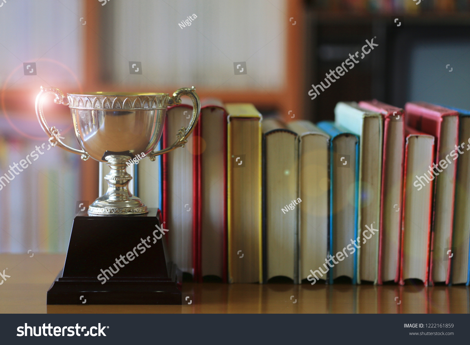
Need depth of the maroon book at (x=442, y=181) from the camera. Answer: 88.9cm
Determine whether the teal book at (x=367, y=182) is located at a distance greater than 50cm from the camera. Return a boolean. Answer: true
need distance the trophy bowl at (x=117, y=136) to the maroon book at (x=442, y=181) Answer: 38.8cm
Determine whether the trophy at (x=118, y=206) is located at a distance greater than 200cm from the camera. Return a boolean. Answer: false
How far away from the viewer does the yellow book at (x=244, y=193) sit? Answer: 90.0cm
